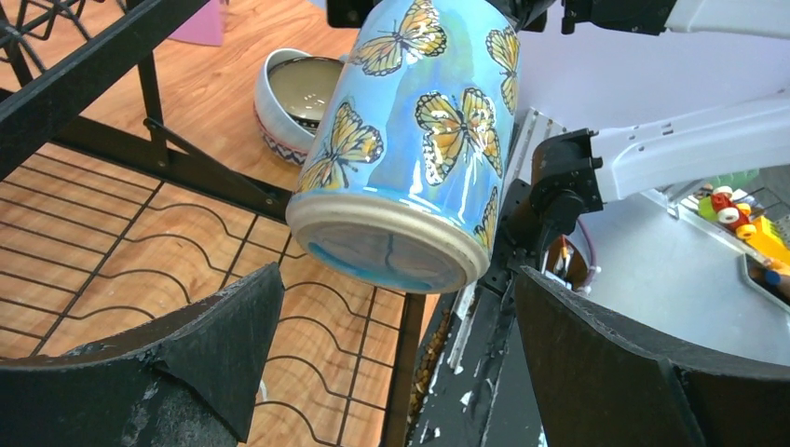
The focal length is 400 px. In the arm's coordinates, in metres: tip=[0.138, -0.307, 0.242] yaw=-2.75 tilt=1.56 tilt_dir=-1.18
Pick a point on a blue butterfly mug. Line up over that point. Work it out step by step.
Blue butterfly mug: at (393, 209)
Spot straight below the gripper: (398, 274)
Offset right in the image ≈ -0.010 m
Offset up in the image ≈ 0.006 m
Image right, in the arm's axes = (cos(yaw), sin(yaw)) = (cos(-2.75), sin(-2.75)) = (-0.924, -0.382)
Image up, in the arm's axes = (-sin(yaw), cos(yaw)) = (0.382, -0.924)
Move = offset right * image right + offset up * image up = -0.010 * (-0.924, -0.382) + 0.006 * (0.382, -0.924) = (0.012, -0.002) m
New position = tip + move = (0.138, -0.307) + (0.012, -0.002) = (0.150, -0.309) m
Length of the move = sqrt(0.012^2 + (-0.002)^2) = 0.012 m
Lined up before the move (within 0.02 m)? 0.012 < 0.02, so yes
